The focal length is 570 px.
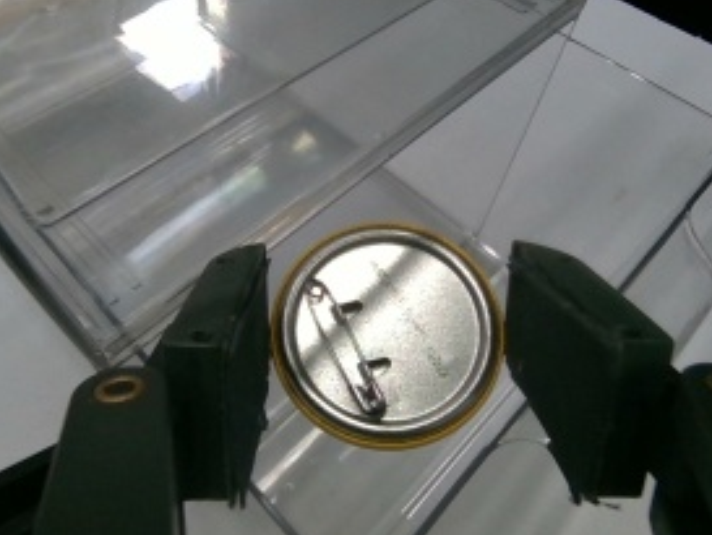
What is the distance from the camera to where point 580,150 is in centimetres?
21.1

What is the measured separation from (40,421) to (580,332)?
7.27 inches

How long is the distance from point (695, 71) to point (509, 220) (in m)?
0.17

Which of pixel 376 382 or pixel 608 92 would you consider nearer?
pixel 376 382

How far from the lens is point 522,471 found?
7.80 inches

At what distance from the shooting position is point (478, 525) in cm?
18.7

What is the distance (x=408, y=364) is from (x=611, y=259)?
19.0cm

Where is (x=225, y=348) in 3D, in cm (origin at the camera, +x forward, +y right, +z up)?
(7.0, -1.6, -1.0)

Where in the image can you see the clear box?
[170, 76]

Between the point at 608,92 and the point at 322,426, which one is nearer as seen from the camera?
the point at 322,426

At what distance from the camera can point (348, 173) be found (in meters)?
0.10

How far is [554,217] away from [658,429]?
0.642 ft

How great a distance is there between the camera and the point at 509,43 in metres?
0.14

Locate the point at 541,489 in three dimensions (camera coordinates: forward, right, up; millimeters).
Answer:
(196, 62, -75)

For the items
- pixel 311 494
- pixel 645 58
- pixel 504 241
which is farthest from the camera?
pixel 645 58

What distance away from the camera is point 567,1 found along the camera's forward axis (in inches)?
6.21

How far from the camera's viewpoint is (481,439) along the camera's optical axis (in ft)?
0.66

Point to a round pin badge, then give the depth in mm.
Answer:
(389, 335), 91 mm

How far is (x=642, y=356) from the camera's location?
7.0cm

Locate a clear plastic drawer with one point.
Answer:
[614, 163]
